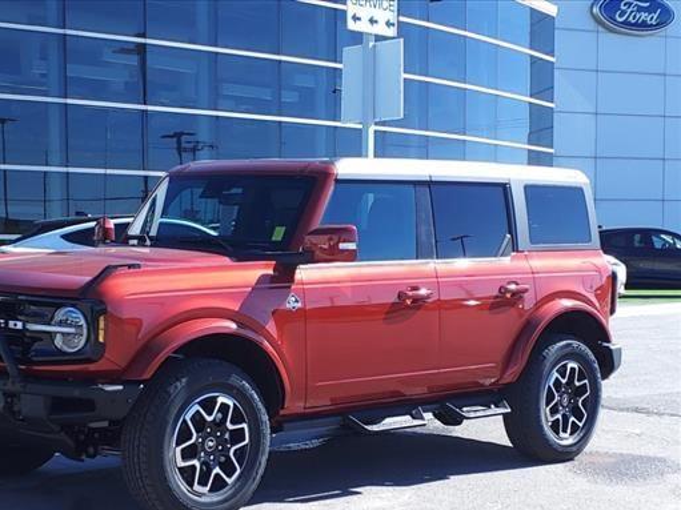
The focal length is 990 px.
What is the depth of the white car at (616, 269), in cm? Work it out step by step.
Opposite edges: (605, 254), (619, 296)
Real size ≈ 33.5 cm
Apparent size = √((619 − 605)² + (296 − 254)²) = 44 px
Depth = focal length × real size ÷ apparent size = 990 × 33.5 ÷ 44 = 753.8 cm
